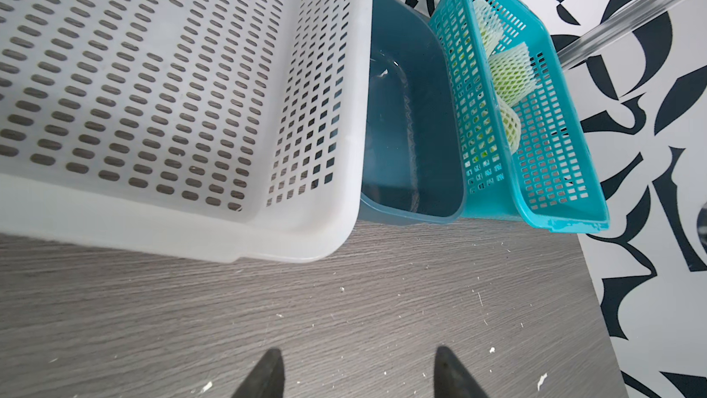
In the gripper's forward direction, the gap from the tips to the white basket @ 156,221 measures 3.6 cm.
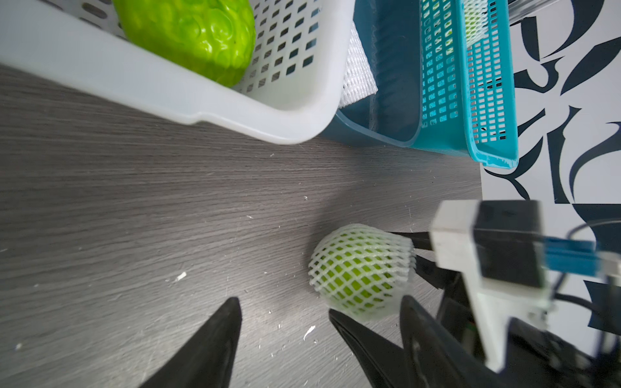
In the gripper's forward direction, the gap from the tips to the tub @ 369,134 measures 13.0 cm.
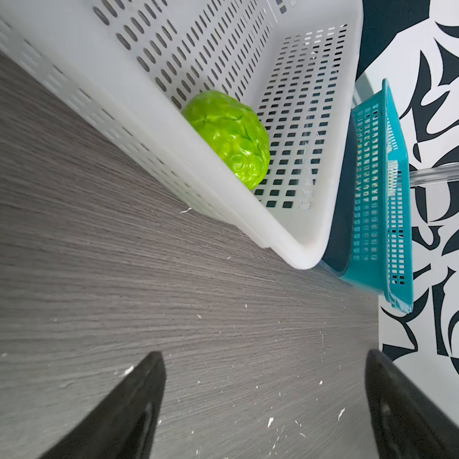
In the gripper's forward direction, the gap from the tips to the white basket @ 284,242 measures 5.2 cm.
